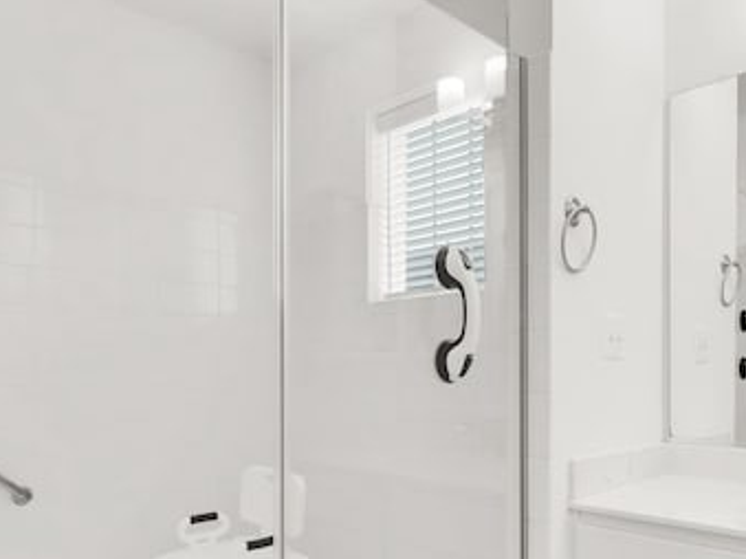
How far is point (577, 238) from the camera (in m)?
1.619
